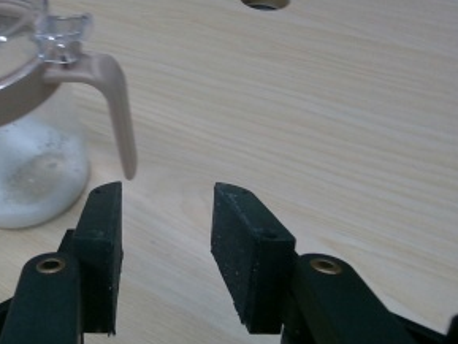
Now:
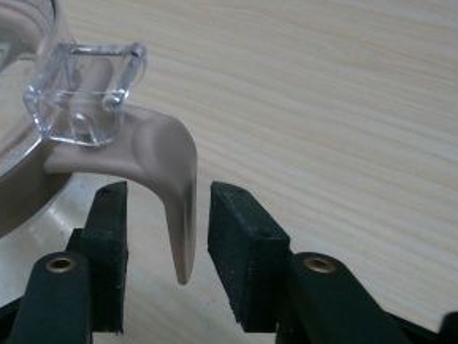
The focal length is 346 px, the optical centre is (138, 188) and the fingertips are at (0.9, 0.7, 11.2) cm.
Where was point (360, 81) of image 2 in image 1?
[261, 66]
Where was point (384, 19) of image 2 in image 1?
[280, 25]
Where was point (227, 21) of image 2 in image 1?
[167, 27]
